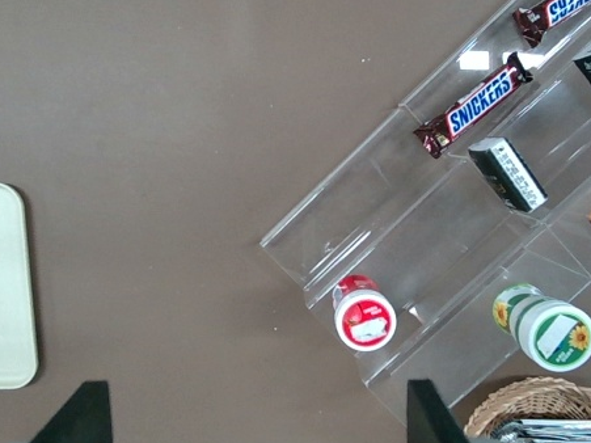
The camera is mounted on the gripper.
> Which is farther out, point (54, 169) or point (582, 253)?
point (54, 169)
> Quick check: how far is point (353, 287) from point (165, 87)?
32.5cm
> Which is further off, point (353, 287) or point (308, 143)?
point (308, 143)
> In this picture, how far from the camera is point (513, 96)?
57.0cm
